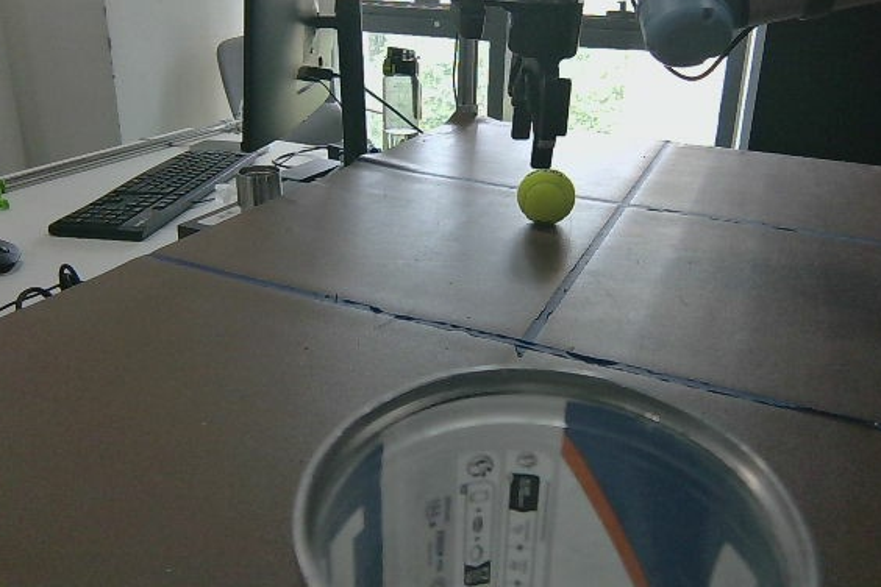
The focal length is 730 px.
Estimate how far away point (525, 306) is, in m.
0.646
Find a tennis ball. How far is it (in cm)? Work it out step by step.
Pixel: (549, 194)
Edge pixels: (517, 197), (575, 197)
Apparent size = 575 - 517 = 58 px
Actual size ≈ 6.6 cm
Depth = focal length × actual size / apparent size = 730 × 6.6 / 58 = 83.1 cm
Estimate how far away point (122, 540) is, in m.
0.372
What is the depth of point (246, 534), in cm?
38.0
